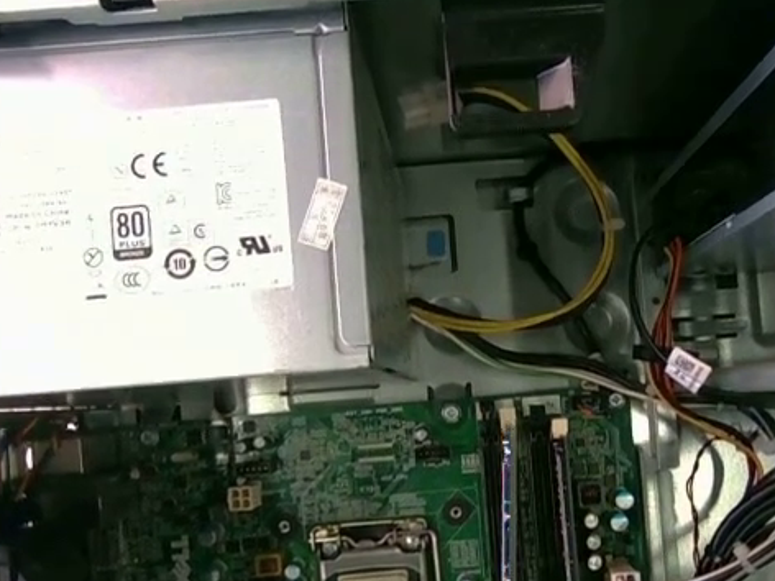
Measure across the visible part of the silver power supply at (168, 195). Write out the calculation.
Actual span ≈ 8.0 cm
Opposite edges: (158, 25), (179, 382)
Apparent span = sqrt((179 - 158)^2 + (382 - 25)^2) = 358 px
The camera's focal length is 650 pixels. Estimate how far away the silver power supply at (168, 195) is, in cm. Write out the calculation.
Distance from the camera = focal length * actual span / apparent span = 650 * 8.0 / 358 = 14.5 cm
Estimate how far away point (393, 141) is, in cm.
26.6
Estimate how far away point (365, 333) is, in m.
0.14
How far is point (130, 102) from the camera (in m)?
0.14
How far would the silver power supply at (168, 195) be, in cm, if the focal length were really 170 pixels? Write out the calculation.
Distance from the camera = focal length * actual span / apparent span = 170 * 8.0 / 358 = 3.8 cm
